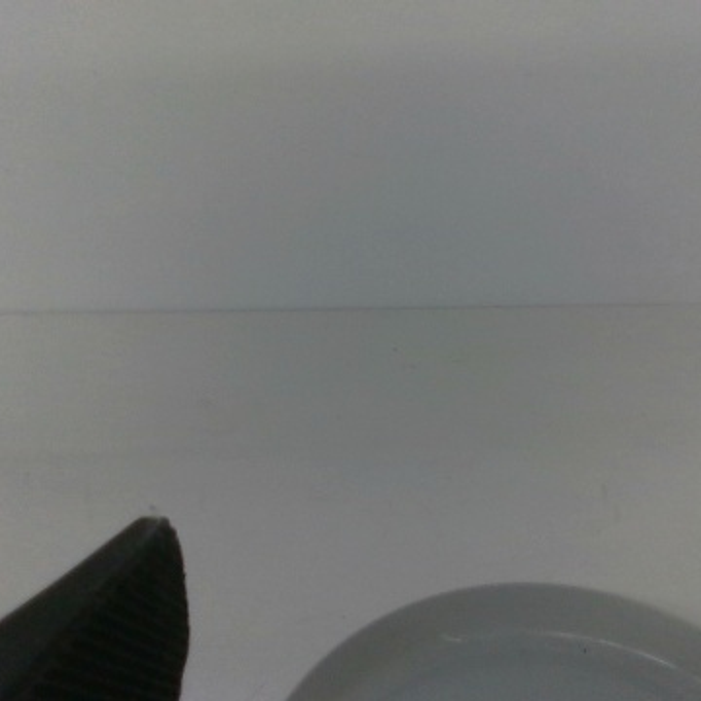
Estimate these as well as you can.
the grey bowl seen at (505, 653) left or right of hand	right
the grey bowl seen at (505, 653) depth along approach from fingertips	18 cm
